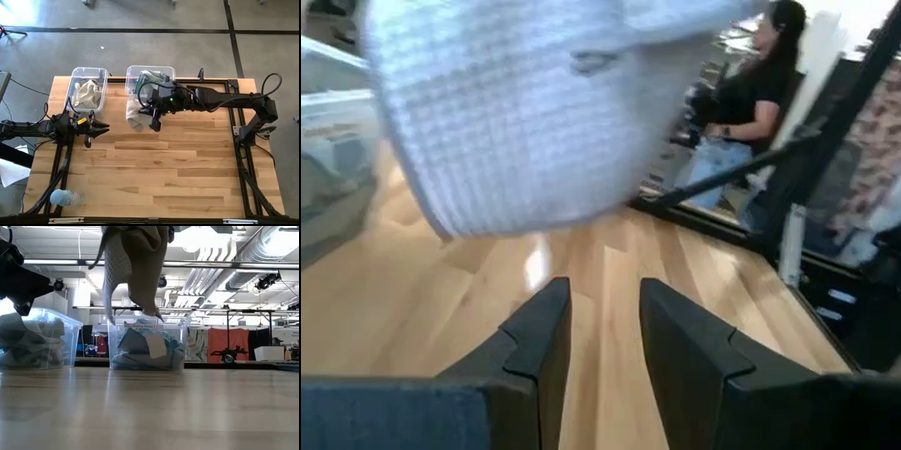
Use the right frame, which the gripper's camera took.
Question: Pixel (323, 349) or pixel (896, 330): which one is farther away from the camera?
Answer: Between pixel (323, 349) and pixel (896, 330), the greater distance from the camera belongs to pixel (896, 330).

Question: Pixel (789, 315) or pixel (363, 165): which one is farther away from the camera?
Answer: Between pixel (789, 315) and pixel (363, 165), the greater distance from the camera belongs to pixel (789, 315).

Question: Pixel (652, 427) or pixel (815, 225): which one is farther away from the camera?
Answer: Between pixel (652, 427) and pixel (815, 225), the greater distance from the camera belongs to pixel (815, 225).

